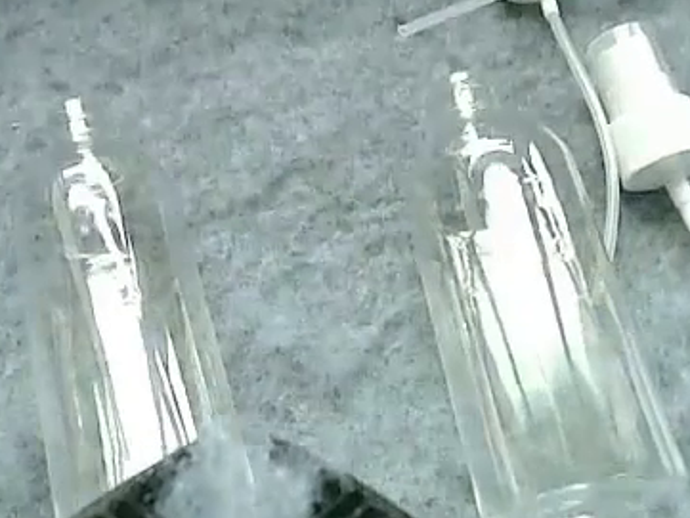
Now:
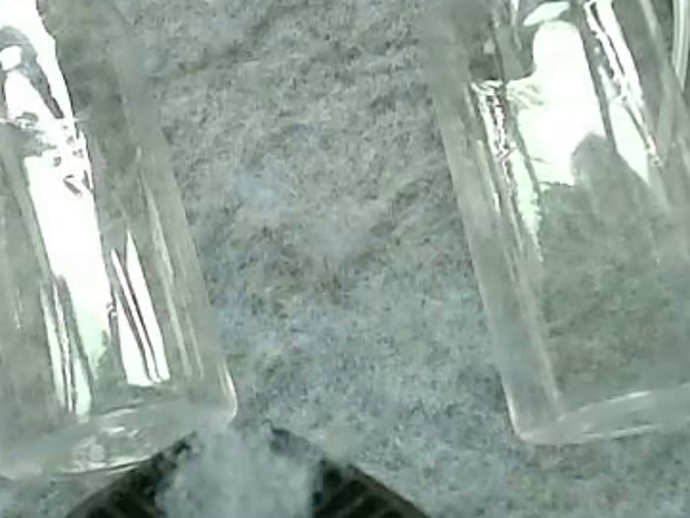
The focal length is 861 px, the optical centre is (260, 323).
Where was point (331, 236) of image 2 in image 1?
[332, 355]
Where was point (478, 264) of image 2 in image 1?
[451, 381]
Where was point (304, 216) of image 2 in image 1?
[310, 339]
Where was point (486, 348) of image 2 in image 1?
[458, 450]
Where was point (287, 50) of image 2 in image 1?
[297, 202]
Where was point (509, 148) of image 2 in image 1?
[475, 286]
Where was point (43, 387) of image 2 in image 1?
[97, 473]
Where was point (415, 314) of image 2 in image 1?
[401, 421]
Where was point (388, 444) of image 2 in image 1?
out of view
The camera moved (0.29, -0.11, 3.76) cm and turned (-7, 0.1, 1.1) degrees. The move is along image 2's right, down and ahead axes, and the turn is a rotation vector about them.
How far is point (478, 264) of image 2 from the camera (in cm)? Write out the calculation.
Same point in image 1: (451, 381)
Lens distortion: small
With the camera's turn undone = (451, 381) rotated by (7, -0.1, -1.1) degrees = (449, 272)
Parallax in x = 449 - 478 = -29 px
Pixels from centre = 449 - 260 = 189 px
Depth = (focal length * move right - pixels from centre * move ahead) / parallax = (861 * 0.29 - 189 * 3.76) / (-29) = (249.69 - 710.64) / (-29) = -460.95 / (-29) = 15.9 cm
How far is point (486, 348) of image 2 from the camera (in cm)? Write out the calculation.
Same point in image 1: (458, 450)
Lens distortion: small
With the camera's turn undone = (458, 450) rotated by (7, -0.1, -1.1) degrees = (456, 340)
Parallax in x = 456 - 486 = -30 px
Pixels from centre = 456 - 260 = 196 px
Depth = (focal length * move right - pixels from centre * move ahead) / parallax = (861 * 0.29 - 196 * 3.76) / (-30) = (249.69 - 736.96) / (-30) = -487.27 / (-30) = 16.2 cm
